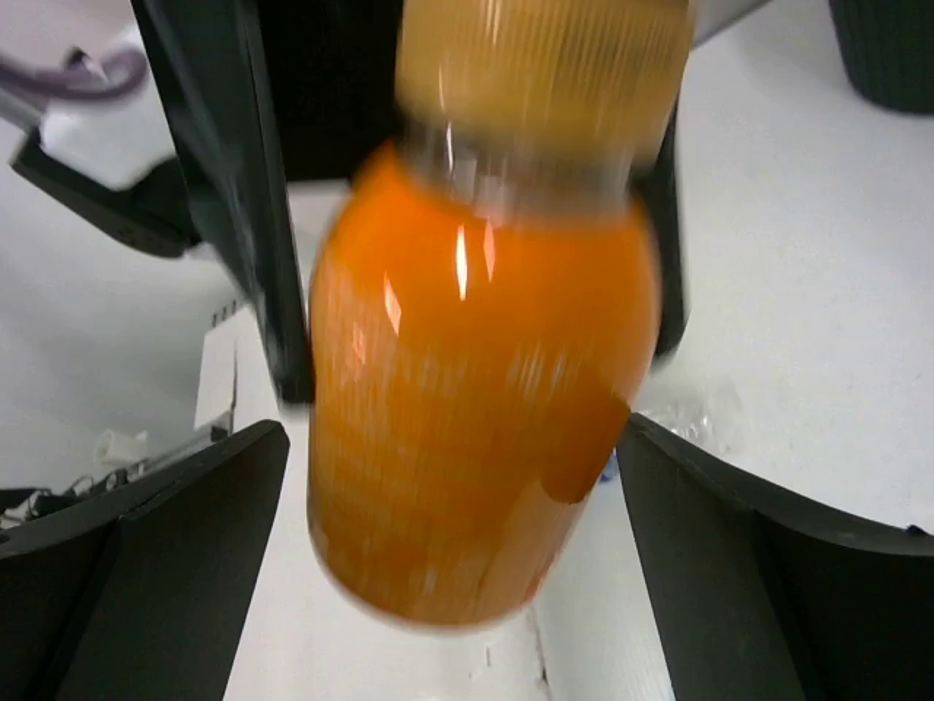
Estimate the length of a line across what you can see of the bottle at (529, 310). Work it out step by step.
Real size ~ 6.1 cm
Opposite edges: (313, 287), (657, 325)
Size in the image = sqrt((657 - 313)**2 + (325 - 287)**2) = 346 px
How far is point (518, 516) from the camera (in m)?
0.107
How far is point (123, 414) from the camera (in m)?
1.282
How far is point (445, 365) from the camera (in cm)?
9.0
